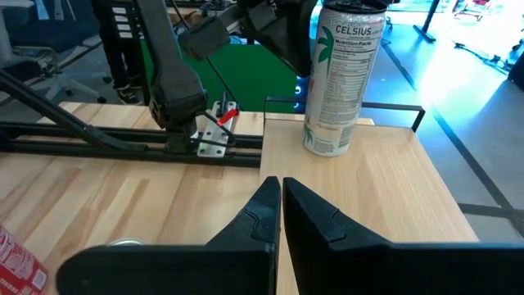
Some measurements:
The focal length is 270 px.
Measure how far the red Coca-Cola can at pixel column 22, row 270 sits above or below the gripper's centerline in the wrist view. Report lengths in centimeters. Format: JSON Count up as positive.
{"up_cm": -17.8}
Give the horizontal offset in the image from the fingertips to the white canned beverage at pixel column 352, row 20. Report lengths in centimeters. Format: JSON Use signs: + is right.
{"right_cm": 6.5}
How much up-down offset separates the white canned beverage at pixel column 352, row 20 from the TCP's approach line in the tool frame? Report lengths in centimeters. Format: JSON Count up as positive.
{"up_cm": 7.5}
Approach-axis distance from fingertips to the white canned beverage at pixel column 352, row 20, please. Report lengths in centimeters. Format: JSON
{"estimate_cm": 14.5}
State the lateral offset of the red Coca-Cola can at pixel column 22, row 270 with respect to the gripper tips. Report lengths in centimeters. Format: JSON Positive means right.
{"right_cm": -27.5}
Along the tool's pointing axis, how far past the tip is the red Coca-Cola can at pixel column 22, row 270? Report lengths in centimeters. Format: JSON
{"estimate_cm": 13.0}
